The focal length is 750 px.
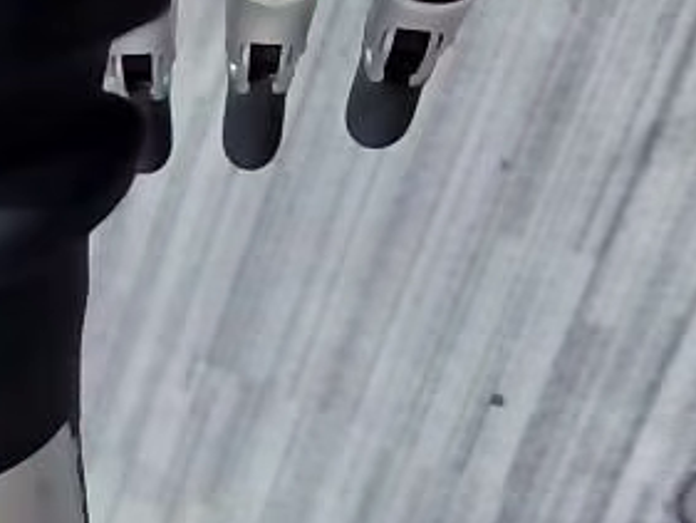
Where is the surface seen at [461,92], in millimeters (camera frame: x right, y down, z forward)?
(88, -136, 667)

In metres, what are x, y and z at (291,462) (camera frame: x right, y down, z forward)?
(-0.048, 0.177, 0.654)

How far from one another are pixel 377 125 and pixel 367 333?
481mm

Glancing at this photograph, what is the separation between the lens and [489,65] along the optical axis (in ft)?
2.177

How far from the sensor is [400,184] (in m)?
0.670

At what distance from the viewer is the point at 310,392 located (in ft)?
2.167

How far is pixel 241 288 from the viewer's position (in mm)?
706

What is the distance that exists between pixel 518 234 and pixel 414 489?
0.708ft

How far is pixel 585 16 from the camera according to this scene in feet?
2.121

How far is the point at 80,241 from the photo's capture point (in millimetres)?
64

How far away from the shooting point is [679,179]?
0.605 meters

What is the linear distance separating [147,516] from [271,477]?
142mm

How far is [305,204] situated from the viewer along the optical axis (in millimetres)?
698

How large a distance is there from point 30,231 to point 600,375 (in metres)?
0.580

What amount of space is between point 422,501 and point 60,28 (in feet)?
1.975

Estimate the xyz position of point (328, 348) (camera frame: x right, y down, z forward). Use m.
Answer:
(-0.017, 0.076, 0.663)

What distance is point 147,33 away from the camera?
0.417ft

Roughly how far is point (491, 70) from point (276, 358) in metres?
0.296
